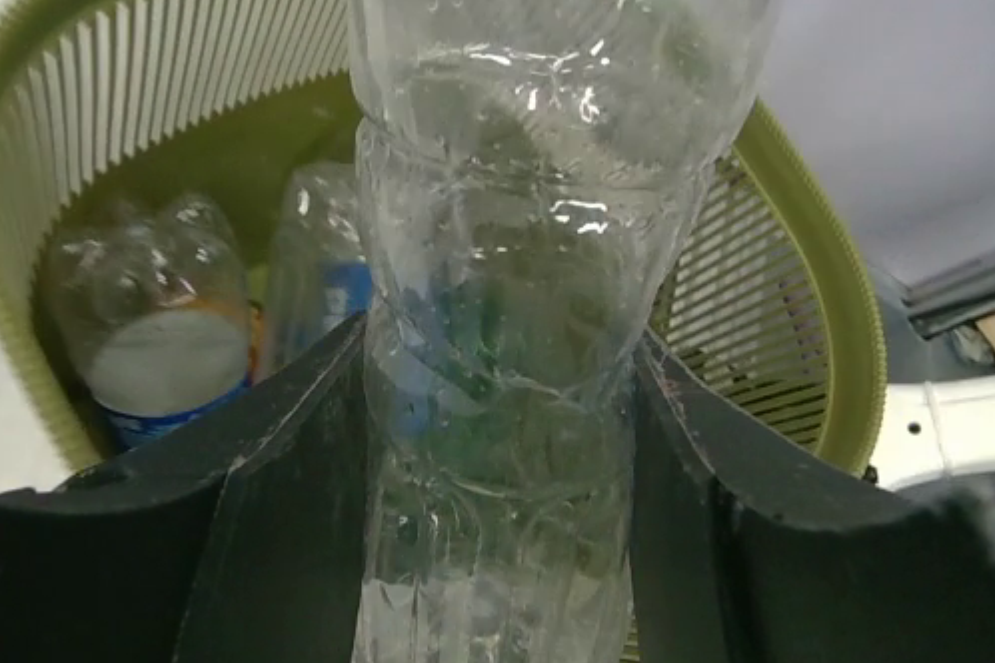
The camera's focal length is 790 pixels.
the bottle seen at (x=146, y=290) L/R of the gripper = left
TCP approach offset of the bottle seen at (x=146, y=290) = 2.6 inches
